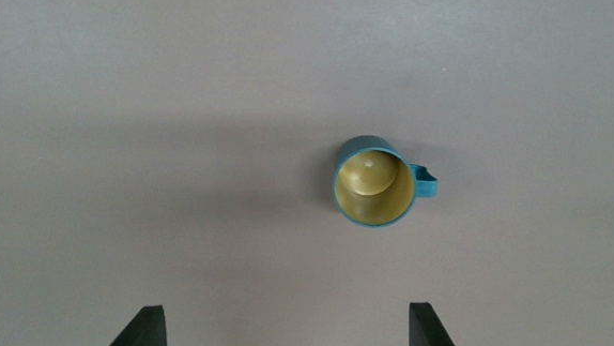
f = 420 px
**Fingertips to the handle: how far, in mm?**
The distance separating the handle from the fingertips is 281 millimetres.

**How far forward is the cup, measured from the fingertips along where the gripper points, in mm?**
The forward distance from the fingertips along the tool axis to the cup is 332 millimetres.

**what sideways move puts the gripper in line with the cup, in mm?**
Measured sideways from the fingers, the position of the cup is 90 millimetres right.

